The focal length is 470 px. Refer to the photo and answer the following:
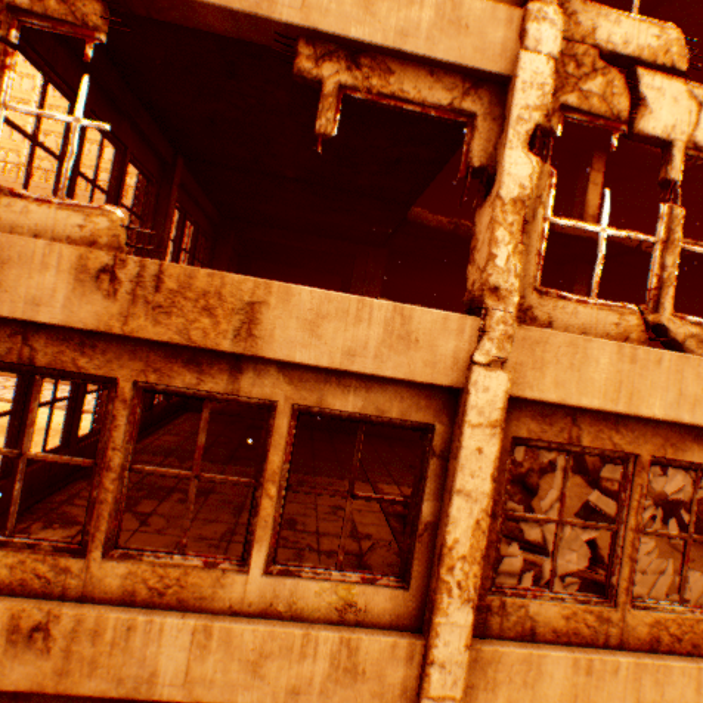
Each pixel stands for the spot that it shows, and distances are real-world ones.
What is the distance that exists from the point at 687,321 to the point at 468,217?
50.9 ft

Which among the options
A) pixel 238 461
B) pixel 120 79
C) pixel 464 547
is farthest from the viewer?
pixel 238 461

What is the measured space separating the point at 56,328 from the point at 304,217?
8624 millimetres

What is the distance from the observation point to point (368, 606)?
449cm

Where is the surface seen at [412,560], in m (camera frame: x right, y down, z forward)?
(0.59, 1.96, 4.54)

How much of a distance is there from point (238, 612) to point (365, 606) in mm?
1145

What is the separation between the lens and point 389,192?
901 cm

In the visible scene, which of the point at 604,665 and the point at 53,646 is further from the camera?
the point at 604,665

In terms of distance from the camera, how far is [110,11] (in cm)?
425

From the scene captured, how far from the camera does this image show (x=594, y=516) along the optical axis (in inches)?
297

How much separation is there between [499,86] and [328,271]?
583 inches

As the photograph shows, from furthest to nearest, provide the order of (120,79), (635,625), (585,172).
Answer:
(585,172), (120,79), (635,625)

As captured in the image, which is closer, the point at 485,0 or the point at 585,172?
the point at 485,0

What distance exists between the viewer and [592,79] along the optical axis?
180 inches

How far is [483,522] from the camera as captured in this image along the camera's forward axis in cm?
437

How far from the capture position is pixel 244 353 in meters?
4.20

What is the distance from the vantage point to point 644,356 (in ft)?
14.9

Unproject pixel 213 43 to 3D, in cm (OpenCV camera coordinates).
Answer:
(-152, -340, 511)

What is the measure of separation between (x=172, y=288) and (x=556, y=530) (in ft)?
14.2

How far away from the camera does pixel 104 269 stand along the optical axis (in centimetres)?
406

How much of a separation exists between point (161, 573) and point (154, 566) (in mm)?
92

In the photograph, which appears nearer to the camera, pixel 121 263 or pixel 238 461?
pixel 121 263

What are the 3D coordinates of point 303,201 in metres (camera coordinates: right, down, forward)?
(-1.07, -3.42, 10.60)
